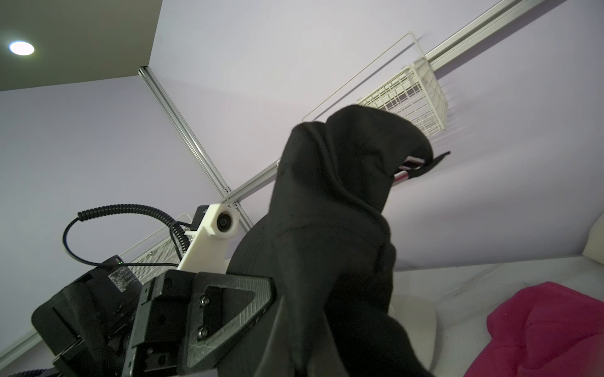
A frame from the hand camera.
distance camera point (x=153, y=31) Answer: Approximately 26.1 inches.
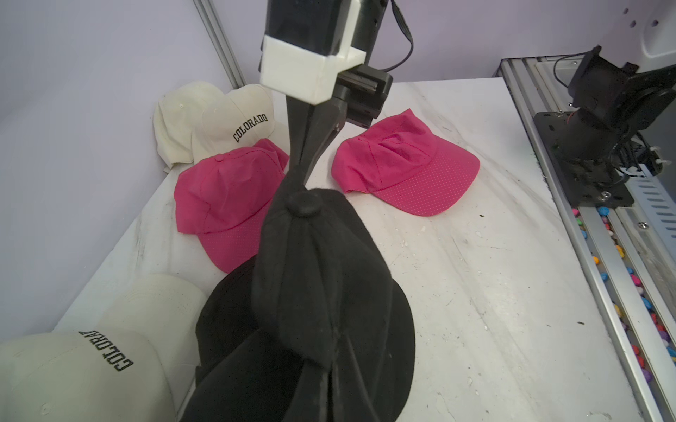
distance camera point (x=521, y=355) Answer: Approximately 10.0 inches.
